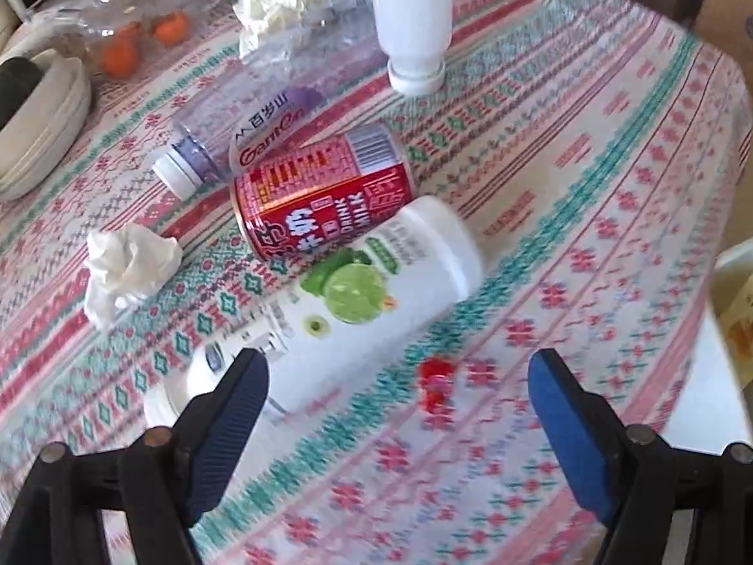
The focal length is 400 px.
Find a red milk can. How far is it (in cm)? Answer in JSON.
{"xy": [323, 193], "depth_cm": 16.6}
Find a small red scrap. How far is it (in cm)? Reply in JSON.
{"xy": [435, 381], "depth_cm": 16.6}
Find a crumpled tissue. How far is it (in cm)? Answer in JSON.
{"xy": [127, 265], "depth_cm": 16.2}
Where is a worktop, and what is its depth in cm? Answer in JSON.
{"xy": [543, 155], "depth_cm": 21.9}
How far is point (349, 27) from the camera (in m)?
0.28
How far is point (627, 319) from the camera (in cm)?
17.3
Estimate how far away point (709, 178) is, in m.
0.20
